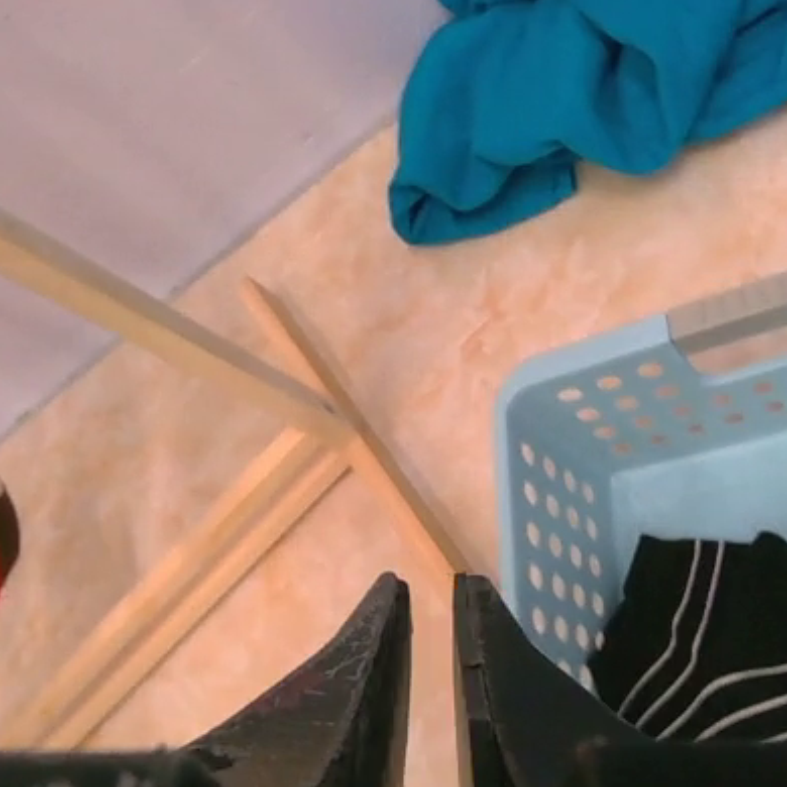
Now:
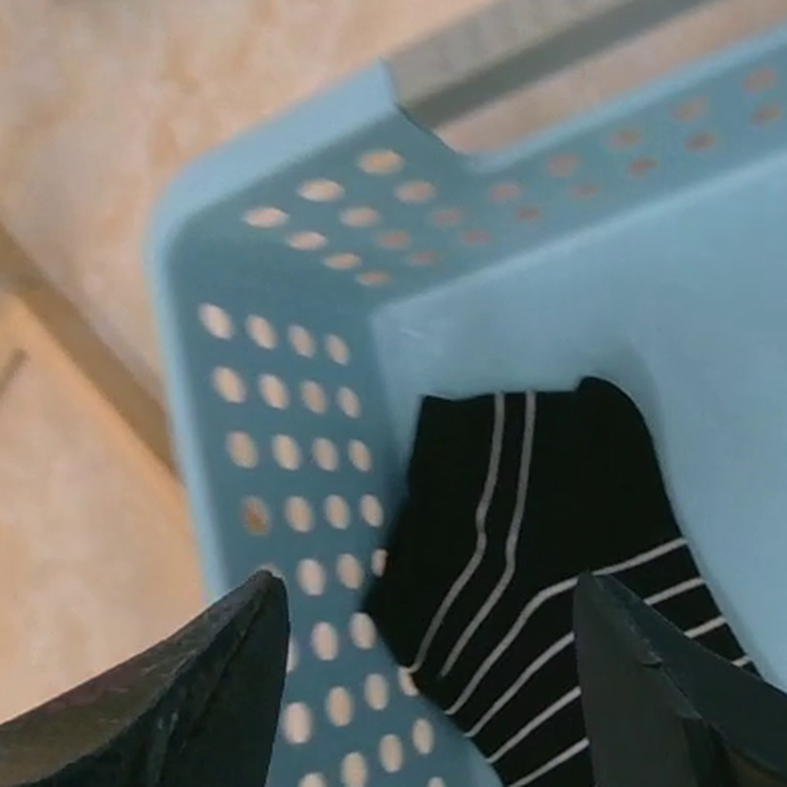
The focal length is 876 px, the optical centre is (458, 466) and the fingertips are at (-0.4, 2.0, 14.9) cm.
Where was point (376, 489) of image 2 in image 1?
[602, 591]
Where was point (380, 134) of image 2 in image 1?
[656, 353]
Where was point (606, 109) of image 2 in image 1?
out of view
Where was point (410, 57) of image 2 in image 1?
[680, 312]
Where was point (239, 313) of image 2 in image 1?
[539, 453]
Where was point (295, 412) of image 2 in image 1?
[562, 523]
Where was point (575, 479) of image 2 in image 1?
[748, 604]
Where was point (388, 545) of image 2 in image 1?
[606, 631]
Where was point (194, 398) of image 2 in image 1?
[513, 497]
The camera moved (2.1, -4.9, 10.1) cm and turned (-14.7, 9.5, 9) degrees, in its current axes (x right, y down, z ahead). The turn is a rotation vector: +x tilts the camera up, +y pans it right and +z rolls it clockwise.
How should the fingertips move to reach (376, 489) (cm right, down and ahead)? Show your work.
Same point in image 1: (602, 591)
Lens distortion: small
Corrected for the turn = (602, 591) rotated by (14.7, -9.5, -9) degrees = (455, 353)
Disparity in y = 353 - 489 = -136 px
Pixels from centre = 353 - 466 = -113 px
Depth = (focal length * move down - pixels from centre * move ahead) / disparity = (876 * (-4.9) - (-113) * 10.1) / (-136) = (-4292.4 - (-1141.3)) / (-136) = -3151.1 / (-136) = 23.2 cm
Right of the camera = (x - centre x) * depth / focal length = (376 - 458) * 23.2 / 876 = -2.2 cm
Down from the camera = (y - centre y) * depth / focal length = (489 - 466) * 23.2 / 876 = 0.6 cm
Offset = (right, down, depth) - fingertips = (-2.2, 0.6, 23.2) - (-0.4, 2.0, 14.9) = (-1.8, -1.4, 8.3) cm
Between the fingers? no
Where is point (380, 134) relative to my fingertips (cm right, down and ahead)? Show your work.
Same point in image 1: (656, 353)
Lens distortion: small
Corrected for the turn = (656, 353) rotated by (14.7, -9.5, -9) degrees = (477, 97)
Disparity in x = 477 - 380 = 97 px
Pixels from centre = 477 - 458 = 19 px
Depth = (focal length * move right - pixels from centre * move ahead) / disparity = (876 * 2.1 - 19 * 10.1) / 97 = (1839.6 - 191.9) / 97 = 1647.7 / 97 = 17.0 cm
Right of the camera = (x - centre x) * depth / focal length = (380 - 458) * 17.0 / 876 = -1.5 cm
Down from the camera = (y - centre y) * depth / focal length = (134 - 466) * 17.0 / 876 = -6.4 cm
Offset = (right, down, depth) - fingertips = (-1.5, -6.4, 17.0) - (-0.4, 2.0, 14.9) = (-1.1, -8.4, 2.1) cm
Between the fingers? no
